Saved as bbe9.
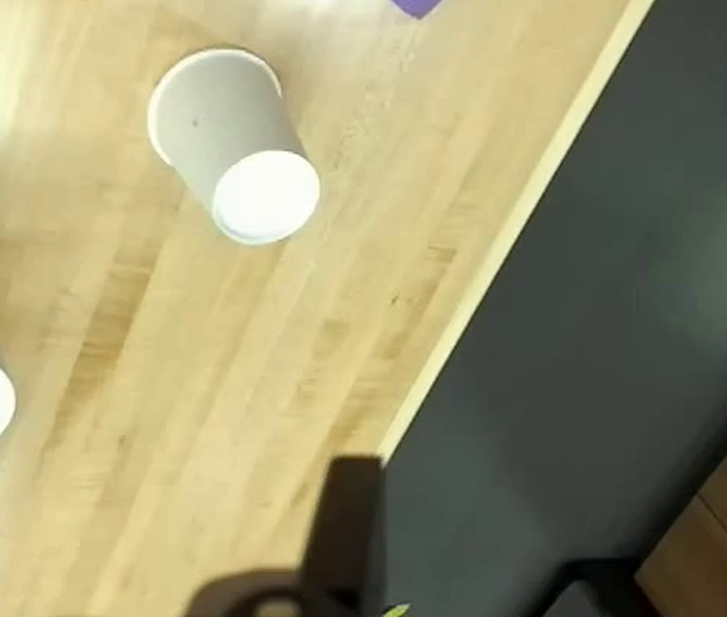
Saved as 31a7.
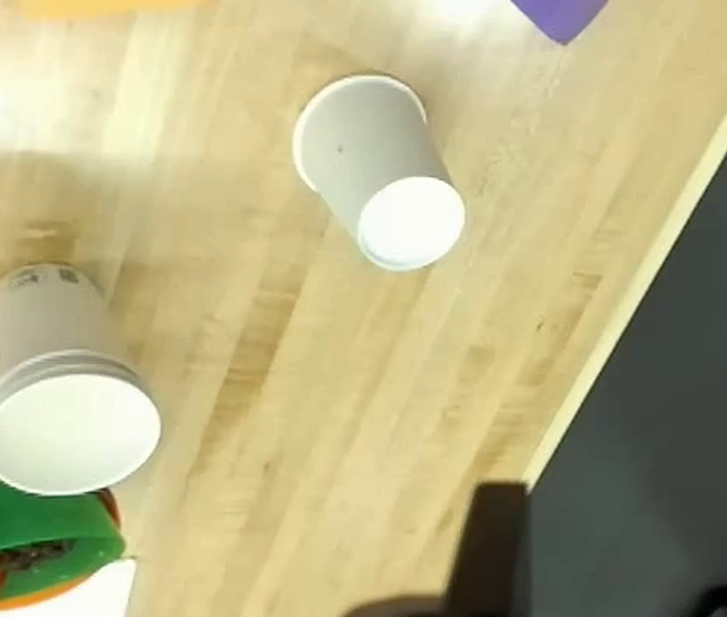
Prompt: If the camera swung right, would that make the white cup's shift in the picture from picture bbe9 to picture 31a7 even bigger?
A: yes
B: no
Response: B

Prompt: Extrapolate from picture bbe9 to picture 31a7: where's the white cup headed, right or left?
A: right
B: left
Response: A

